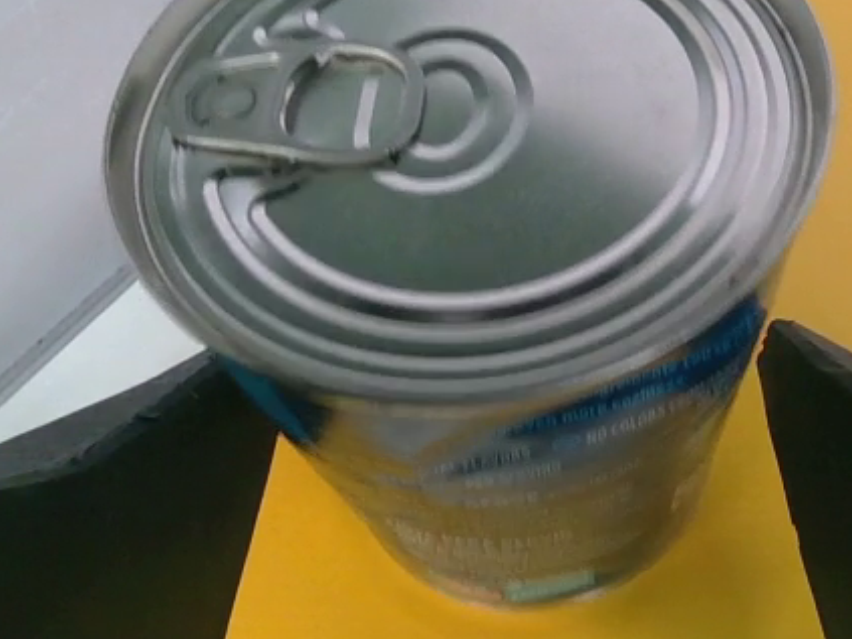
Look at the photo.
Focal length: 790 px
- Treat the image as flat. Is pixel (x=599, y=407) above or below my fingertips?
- below
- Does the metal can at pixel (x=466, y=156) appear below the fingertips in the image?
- no
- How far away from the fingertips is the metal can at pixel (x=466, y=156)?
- 6.4 cm
